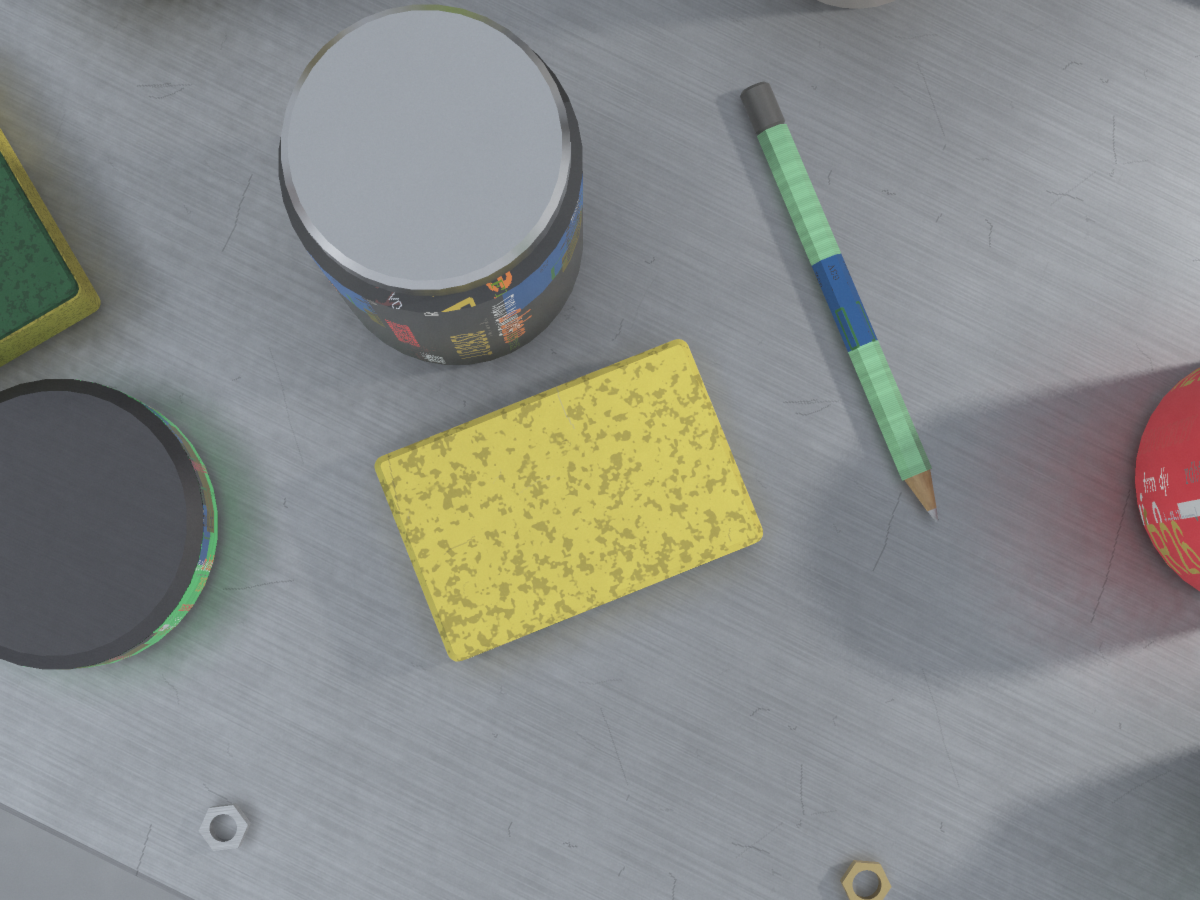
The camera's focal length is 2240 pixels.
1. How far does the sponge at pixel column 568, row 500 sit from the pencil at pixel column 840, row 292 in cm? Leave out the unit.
10.7
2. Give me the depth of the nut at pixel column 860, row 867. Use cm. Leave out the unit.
67.1
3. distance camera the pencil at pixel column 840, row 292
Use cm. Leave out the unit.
68.1
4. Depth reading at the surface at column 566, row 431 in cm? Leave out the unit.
65.6
